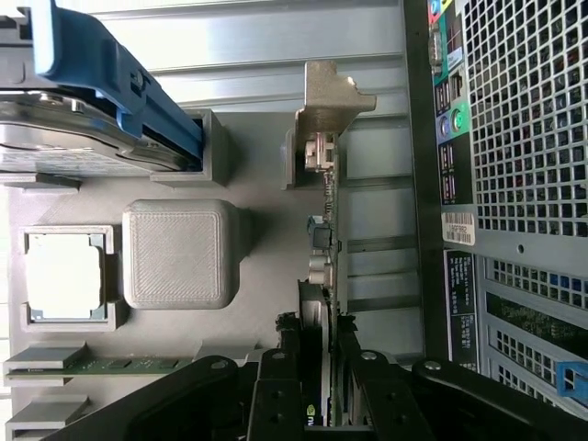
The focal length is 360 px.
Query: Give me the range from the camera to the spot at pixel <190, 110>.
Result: 7.5 inches.
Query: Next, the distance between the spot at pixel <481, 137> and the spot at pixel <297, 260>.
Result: 4.9 inches.
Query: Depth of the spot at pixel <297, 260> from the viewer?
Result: 9.2 inches.
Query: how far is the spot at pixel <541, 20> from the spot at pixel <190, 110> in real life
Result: 6.2 inches.
